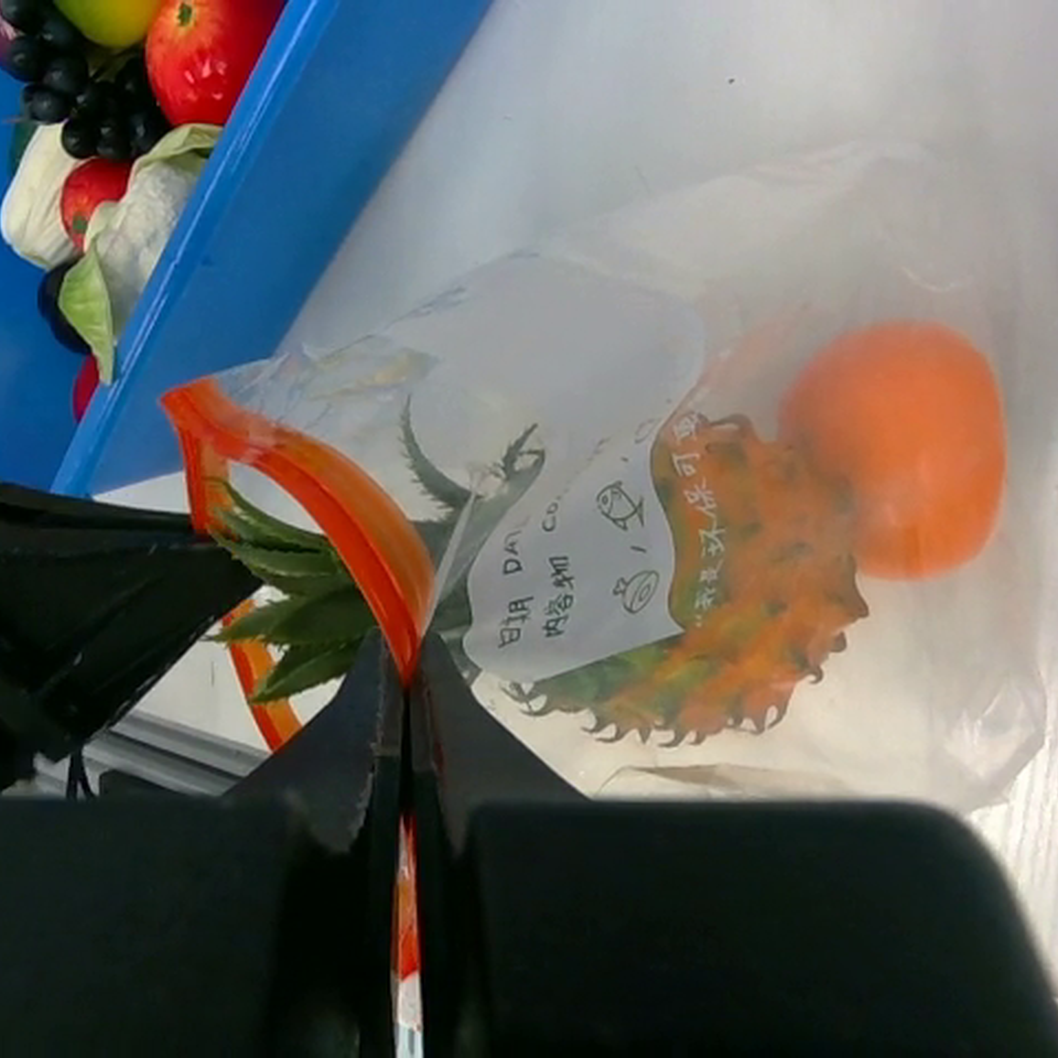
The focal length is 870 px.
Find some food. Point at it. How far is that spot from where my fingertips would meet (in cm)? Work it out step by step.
Where the fingertips would meet: at (406, 651), depth: about 14.9 cm
Food: at (895, 417), depth: about 30.3 cm
Forward = object depth - fingertip depth = 30.3 - 14.9 = 15.4 cm
Right of the fingertips: about 17.1 cm
Down from the fingertips: about -6.2 cm
Straight-line distance = sqrt(forward^2 + right^2 + down^2) = sqrt(15.4^2 + 17.1^2 + (-6.2)^2) = 23.8 cm
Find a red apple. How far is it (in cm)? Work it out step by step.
Pixel: (95, 181)
Edge pixels: (64, 227), (113, 162)
Apparent size = sqrt((113 - 64)^2 + (227 - 162)^2) = 81 px
Actual size: about 4.8 cm
Distance = focal length * actual size / apparent size = 870 * 4.8 / 81 = 51.6 cm
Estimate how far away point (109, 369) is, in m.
0.385
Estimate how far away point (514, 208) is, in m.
0.402
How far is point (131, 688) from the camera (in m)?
0.247
